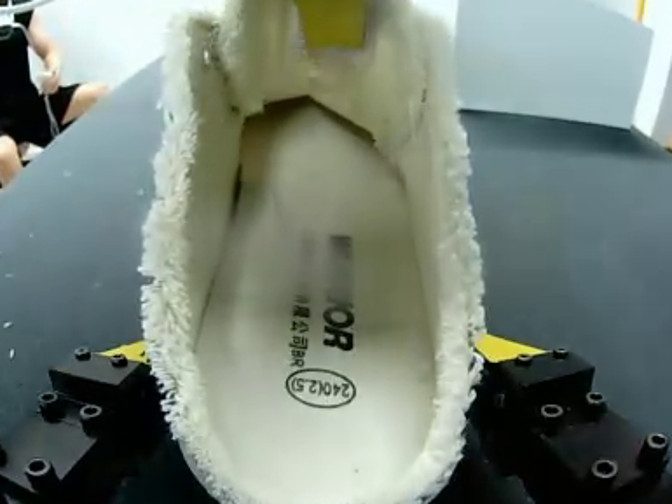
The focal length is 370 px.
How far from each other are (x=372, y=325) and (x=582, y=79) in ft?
1.259

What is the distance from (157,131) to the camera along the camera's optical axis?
257 millimetres

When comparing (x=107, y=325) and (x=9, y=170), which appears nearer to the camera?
(x=107, y=325)

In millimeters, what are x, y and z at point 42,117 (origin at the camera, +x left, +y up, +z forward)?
(1038, 435, 930)

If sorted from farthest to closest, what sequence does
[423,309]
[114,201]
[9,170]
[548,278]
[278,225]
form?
[9,170] > [114,201] > [548,278] > [278,225] > [423,309]

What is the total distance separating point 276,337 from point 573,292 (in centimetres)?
13.8

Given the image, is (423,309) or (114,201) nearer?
(423,309)

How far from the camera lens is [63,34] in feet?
3.759

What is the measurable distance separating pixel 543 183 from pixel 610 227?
5.8cm

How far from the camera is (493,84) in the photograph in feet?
0.999

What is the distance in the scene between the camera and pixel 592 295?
0.482 ft

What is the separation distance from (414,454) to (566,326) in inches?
4.01

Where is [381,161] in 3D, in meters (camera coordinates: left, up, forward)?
(-0.019, 0.038, 0.150)

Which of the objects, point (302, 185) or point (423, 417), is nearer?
point (423, 417)

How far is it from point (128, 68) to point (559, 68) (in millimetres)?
1683

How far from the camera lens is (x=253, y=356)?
9.2cm

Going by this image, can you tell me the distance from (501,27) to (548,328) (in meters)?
0.276

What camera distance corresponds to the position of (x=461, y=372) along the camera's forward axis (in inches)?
2.73

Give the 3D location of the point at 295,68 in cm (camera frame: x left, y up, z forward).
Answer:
(1.7, 7.9, 14.6)

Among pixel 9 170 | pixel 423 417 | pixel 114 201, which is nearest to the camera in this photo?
pixel 423 417

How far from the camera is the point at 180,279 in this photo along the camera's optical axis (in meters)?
0.078

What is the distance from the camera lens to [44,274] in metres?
0.137

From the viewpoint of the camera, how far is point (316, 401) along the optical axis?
8.4 centimetres
